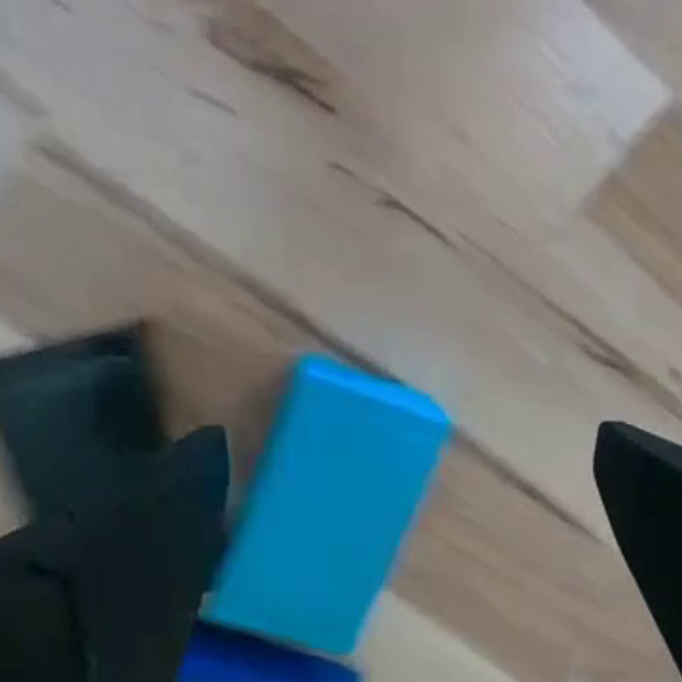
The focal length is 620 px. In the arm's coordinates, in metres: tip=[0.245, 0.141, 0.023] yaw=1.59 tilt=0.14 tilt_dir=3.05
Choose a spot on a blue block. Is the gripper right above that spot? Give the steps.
Blue block: pixel (324, 502)
Spot straight below the gripper: (415, 405)
Offset right in the image ≈ -0.018 m
Offset up in the image ≈ -0.022 m
Image right, in the arm's axes = (cos(yaw), sin(yaw)) = (cos(1.59), sin(1.59)) = (-0.019, 1.000)
Image up, in the arm's axes = (-sin(yaw), cos(yaw)) = (-1.000, -0.019)
Move = offset right × image right + offset up × image up = -0.018 × (-0.019, 1.000) + (-0.022) × (-1.000, -0.019) = (0.022, -0.018) m
Goal = tip + move = (0.245, 0.141) + (0.022, -0.018) = (0.267, 0.123) m
Length of the move = √(0.022² + (-0.018)²) = 0.028 m
Lined up (within 0.02 m)? 0.028 ≥ 0.02, so no
